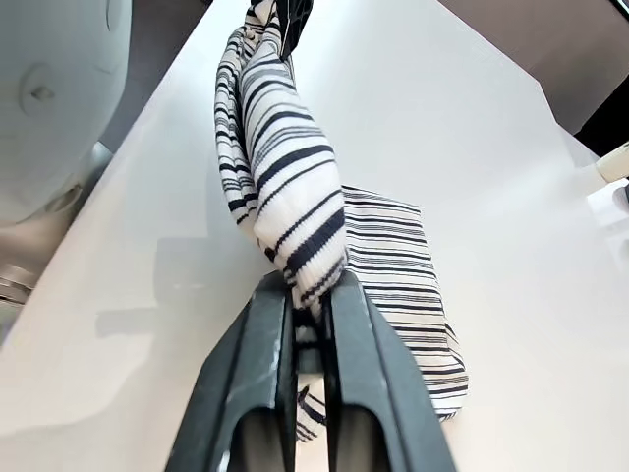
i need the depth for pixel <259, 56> About 11.1 cm from the camera.
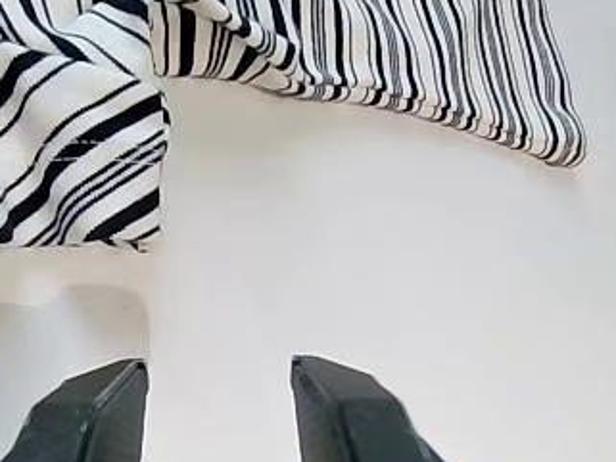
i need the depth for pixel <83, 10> About 14.1 cm from the camera.
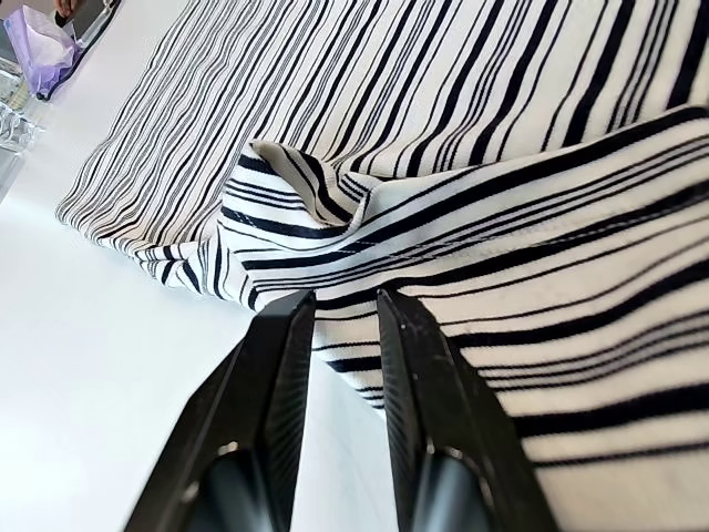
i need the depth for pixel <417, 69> About 14.5 cm from the camera.
